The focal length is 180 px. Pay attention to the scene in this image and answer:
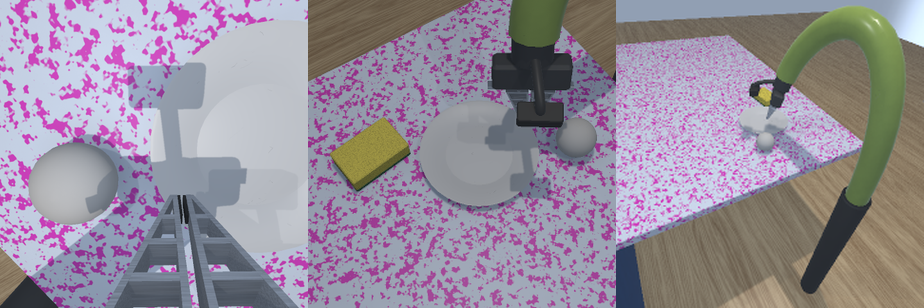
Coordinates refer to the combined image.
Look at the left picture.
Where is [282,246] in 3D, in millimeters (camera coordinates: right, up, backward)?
(124, -89, -168)

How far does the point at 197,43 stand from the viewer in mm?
157

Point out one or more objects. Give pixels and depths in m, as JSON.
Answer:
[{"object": "plate", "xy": [267, 133], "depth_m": 0.162}, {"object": "ball", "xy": [73, 183], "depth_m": 0.124}]

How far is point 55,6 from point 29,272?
0.28 meters

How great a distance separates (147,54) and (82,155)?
104mm

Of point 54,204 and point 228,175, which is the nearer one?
point 54,204

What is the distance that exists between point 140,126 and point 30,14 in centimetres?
13.5

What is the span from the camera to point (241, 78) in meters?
0.15

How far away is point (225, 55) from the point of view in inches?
5.65

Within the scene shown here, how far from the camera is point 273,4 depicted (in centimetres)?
14.5

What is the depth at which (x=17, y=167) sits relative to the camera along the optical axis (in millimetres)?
195

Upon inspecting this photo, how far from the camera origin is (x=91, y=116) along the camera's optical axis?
17.8 cm

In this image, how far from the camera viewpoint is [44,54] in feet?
0.56

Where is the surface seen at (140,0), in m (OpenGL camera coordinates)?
(-0.011, 0.130, -0.154)

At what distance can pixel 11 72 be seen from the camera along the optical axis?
0.18 m

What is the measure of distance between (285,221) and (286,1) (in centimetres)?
19.3

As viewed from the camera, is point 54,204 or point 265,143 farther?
point 265,143
